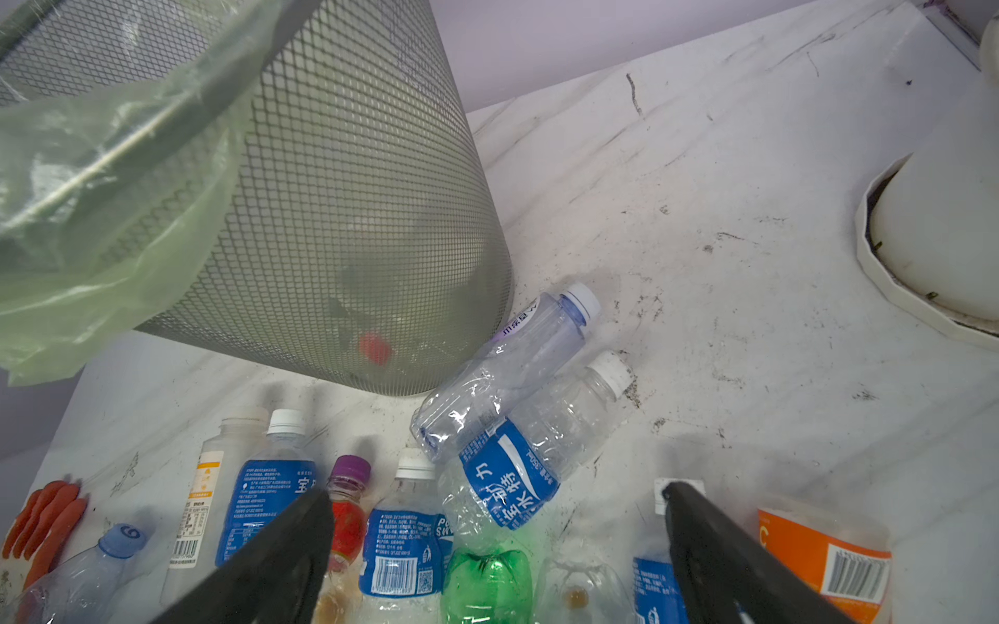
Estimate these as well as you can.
**Which is safer from a crop that removes the top part of the photo, the white-capped bottle at x=539, y=341 or the green bottle at x=487, y=586?
Options: the green bottle | the white-capped bottle**
the green bottle

**With scissors working up from the picture's bottom, which of the green bottle at x=487, y=586 or the white-capped bottle at x=539, y=341 do they reach first?
Options: the green bottle | the white-capped bottle**
the green bottle

